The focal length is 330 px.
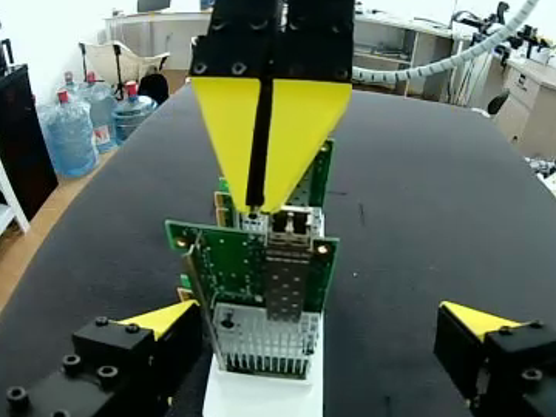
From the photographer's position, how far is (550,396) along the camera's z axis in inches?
1.56

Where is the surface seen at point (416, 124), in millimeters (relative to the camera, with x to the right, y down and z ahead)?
(252, -154, 544)

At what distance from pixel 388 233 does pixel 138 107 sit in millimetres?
1495

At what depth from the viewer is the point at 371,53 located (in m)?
2.382

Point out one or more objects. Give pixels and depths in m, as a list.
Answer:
- white stand (264, 403): 0.193 m
- metal port (284, 258): 0.107 m

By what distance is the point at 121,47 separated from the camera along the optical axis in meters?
1.620

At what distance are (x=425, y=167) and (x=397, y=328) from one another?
0.275 meters

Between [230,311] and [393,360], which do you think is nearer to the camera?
[230,311]

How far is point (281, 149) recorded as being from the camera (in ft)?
0.305

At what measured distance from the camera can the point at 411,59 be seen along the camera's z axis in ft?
7.593

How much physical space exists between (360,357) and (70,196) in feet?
5.710

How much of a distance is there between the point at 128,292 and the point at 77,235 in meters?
0.107

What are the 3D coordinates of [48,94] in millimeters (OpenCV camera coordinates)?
(-1606, -728, 1724)

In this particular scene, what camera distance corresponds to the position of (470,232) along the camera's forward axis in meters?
0.331

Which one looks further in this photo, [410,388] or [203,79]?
[410,388]

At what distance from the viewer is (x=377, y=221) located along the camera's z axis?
34.5 centimetres

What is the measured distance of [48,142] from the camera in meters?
1.458

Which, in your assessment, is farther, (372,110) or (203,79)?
(372,110)
